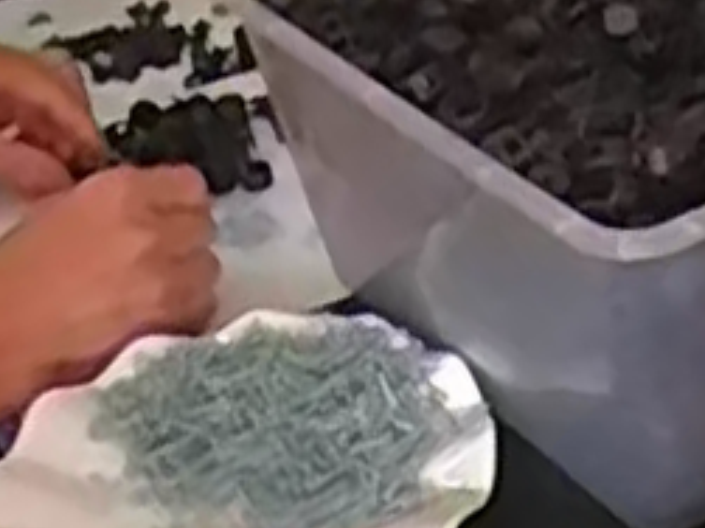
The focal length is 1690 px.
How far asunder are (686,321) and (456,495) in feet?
0.351

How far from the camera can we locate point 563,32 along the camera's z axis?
695 millimetres

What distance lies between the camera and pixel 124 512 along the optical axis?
62.4 centimetres

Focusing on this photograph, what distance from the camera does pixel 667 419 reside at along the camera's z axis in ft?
1.836

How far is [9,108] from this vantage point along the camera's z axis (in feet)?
2.948

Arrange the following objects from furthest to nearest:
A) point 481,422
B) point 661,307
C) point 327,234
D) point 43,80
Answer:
point 43,80 → point 327,234 → point 481,422 → point 661,307

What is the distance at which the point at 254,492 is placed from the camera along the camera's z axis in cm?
63.4

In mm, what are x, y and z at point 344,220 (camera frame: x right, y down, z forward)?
(-4, -20, 783)

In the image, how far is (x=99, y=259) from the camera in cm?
71.4

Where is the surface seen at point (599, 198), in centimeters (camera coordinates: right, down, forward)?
(7.8, -2.1, 53.2)

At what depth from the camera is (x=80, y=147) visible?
3.060 feet

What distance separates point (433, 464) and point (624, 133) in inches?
5.67

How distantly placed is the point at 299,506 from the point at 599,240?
0.179 m

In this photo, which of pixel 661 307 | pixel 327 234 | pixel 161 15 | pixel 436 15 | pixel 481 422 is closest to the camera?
pixel 661 307

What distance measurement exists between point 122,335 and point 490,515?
213mm

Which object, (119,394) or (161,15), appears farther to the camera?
(161,15)

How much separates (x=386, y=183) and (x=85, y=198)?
0.127m

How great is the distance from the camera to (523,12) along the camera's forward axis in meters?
0.698

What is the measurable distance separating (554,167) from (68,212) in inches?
10.25

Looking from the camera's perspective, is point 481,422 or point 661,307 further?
point 481,422

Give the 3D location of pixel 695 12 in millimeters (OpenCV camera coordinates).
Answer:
(136, -100, 668)

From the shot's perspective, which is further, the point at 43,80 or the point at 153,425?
the point at 43,80

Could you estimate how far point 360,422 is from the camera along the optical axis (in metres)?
0.635
